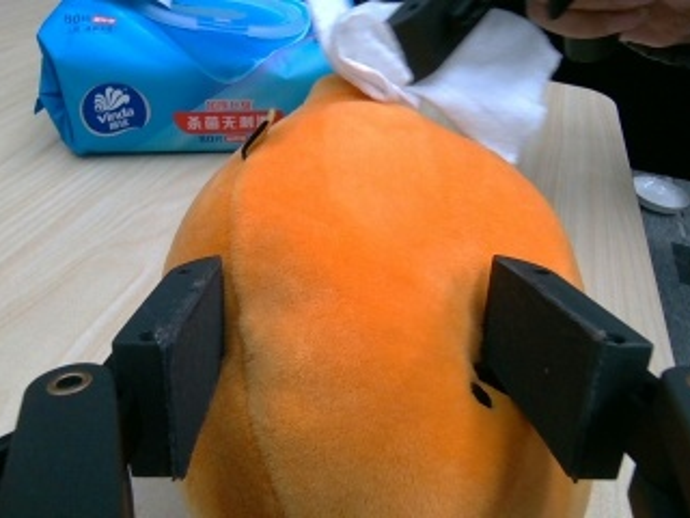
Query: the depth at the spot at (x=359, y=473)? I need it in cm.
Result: 7.6 centimeters, roughly.
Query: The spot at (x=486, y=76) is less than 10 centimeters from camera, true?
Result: no
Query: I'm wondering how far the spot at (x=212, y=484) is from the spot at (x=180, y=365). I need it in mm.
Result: approx 29 millimeters
